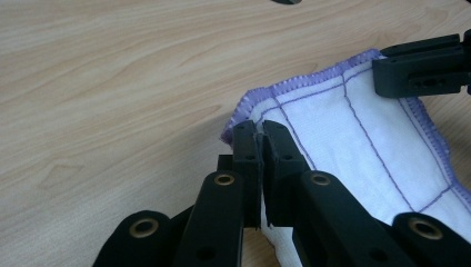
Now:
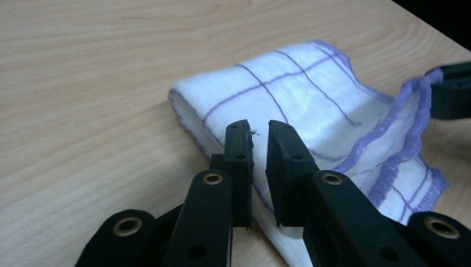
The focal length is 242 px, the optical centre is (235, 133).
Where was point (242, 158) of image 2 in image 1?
on the gripper
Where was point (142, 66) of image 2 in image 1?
out of view
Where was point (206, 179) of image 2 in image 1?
on the gripper
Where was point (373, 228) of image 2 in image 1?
on the gripper
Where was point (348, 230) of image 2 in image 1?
on the gripper
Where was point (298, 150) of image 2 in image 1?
on the gripper
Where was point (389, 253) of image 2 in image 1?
on the gripper
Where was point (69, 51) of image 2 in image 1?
out of view
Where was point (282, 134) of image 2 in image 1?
on the gripper
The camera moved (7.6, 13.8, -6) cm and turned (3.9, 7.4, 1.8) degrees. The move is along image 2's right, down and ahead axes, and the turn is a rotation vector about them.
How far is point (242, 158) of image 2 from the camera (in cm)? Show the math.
In image 1: it moves with the camera, so can't triangulate
Depth ≈ 7.8 cm
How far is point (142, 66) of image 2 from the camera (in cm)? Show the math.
In image 1: out of view, so can't triangulate
Depth ≈ 17.0 cm
